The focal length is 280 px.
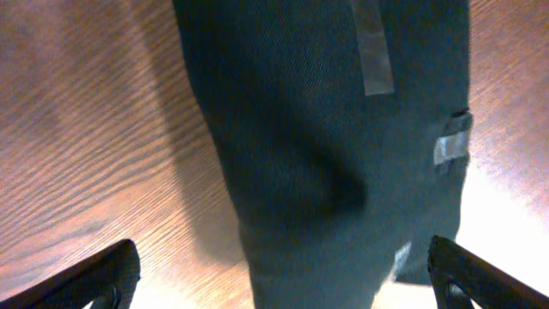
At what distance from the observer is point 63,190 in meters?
0.15

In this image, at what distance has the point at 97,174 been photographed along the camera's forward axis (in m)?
0.15

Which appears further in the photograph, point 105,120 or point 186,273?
point 186,273

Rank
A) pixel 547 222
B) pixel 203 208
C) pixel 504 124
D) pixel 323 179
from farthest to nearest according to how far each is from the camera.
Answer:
pixel 547 222
pixel 504 124
pixel 203 208
pixel 323 179

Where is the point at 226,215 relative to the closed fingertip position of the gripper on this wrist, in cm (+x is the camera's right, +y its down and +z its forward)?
(-2.8, 0.3, 7.7)

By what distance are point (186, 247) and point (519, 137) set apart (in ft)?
0.79

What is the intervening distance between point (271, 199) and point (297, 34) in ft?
0.24

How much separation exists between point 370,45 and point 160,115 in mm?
107

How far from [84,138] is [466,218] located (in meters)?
0.26

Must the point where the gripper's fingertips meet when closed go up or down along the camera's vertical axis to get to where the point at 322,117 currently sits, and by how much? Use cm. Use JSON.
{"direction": "up", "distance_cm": 5.0}

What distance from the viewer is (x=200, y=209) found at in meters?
0.17

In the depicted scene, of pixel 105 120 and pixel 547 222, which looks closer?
pixel 105 120

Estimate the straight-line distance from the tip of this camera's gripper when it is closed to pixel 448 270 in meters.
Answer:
0.05

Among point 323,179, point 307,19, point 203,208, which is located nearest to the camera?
point 307,19

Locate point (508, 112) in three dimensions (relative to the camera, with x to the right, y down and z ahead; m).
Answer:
(0.159, -0.028, 0.186)

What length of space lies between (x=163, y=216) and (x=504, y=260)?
281mm

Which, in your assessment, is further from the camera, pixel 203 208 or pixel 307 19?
pixel 203 208

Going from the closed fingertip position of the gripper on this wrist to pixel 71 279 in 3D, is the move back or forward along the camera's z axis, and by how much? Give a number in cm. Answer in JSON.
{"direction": "back", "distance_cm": 2.9}

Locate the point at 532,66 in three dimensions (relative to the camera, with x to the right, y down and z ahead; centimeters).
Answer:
(16.8, -5.6, 17.8)

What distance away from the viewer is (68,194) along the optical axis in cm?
15.0

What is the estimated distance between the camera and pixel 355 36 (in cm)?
11.5

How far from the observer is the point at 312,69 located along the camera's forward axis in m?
0.11

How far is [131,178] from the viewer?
15.4cm

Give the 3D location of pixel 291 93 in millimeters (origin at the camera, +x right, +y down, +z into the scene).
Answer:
(8, -25, 115)

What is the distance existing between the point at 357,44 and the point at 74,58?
0.13 meters

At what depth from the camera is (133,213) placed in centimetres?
16.1

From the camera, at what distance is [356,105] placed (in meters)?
0.12
